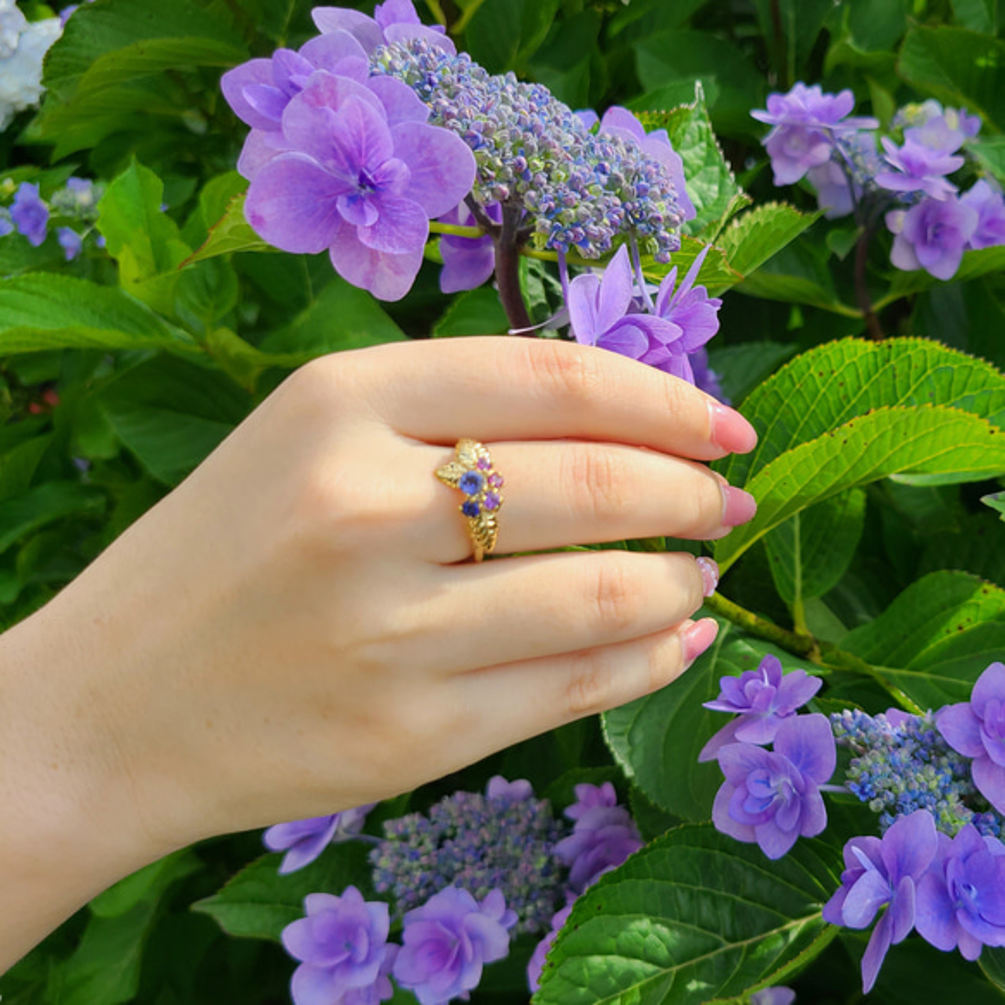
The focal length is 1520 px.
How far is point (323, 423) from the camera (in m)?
0.27
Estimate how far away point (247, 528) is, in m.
0.27
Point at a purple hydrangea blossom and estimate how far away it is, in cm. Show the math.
Location: (357, 185)
Edges: (283, 135), (428, 223)
Apparent span = √((428 - 283)² + (223 - 135)²) = 170 px
Real span ≈ 2.8 cm
Depth = focal length · real span / apparent span = 1520 · 2.8 / 170 = 25.0 cm
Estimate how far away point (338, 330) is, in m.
0.39
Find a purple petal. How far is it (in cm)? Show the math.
Location: (295, 204)
Edges: (269, 161), (321, 250)
Apparent span = √((321 - 269)² + (250 - 161)²) = 103 px
Real span ≈ 1.7 cm
Depth = focal length · real span / apparent span = 1520 · 1.7 / 103 = 25.1 cm
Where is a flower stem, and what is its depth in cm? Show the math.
Location: (511, 269)
Edges: (504, 205), (516, 330)
Apparent span = √((516 - 504)² + (330 - 205)²) = 126 px
Real span ≈ 2.3 cm
Depth = focal length · real span / apparent span = 1520 · 2.3 / 126 = 27.7 cm
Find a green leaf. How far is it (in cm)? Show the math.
Location: (683, 728)
Edges: (642, 790), (742, 636)
Apparent span = √((742 - 642)² + (790 - 636)²) = 184 px
Real span ≈ 4.0 cm
Depth = focal length · real span / apparent span = 1520 · 4.0 / 184 = 33.0 cm
